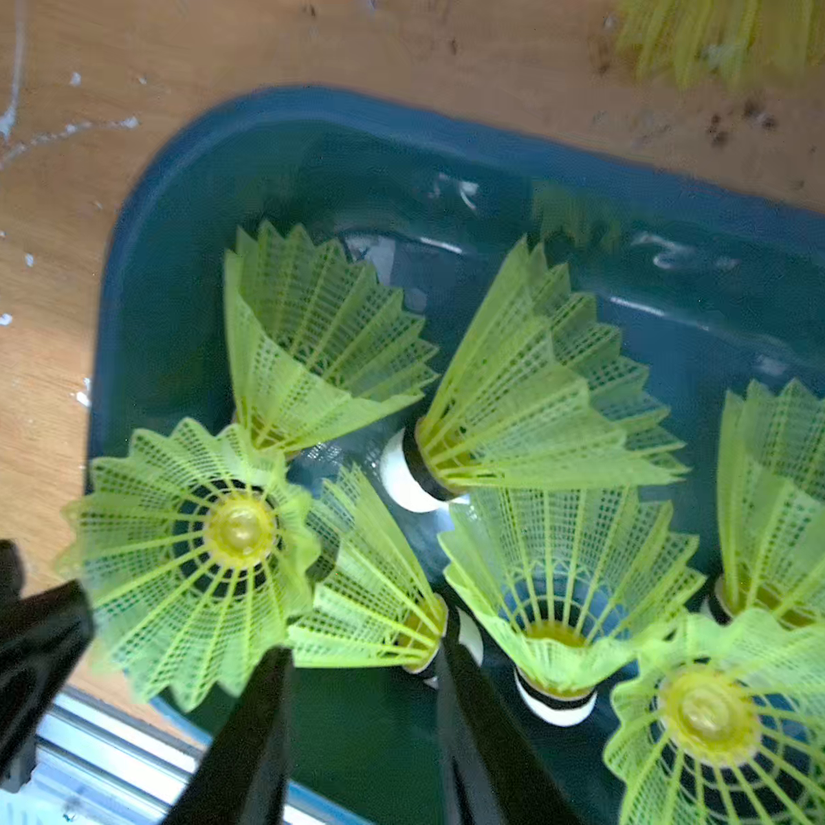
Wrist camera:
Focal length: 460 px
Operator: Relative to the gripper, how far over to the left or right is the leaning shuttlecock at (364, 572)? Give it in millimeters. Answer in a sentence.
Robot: The lateral offset of the leaning shuttlecock at (364, 572) from the gripper fingertips is 4mm right.
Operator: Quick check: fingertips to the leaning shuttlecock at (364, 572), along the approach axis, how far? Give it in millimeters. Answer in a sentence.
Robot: The leaning shuttlecock at (364, 572) lies ahead of the gripper tips, along the gripper axis, by 45mm.
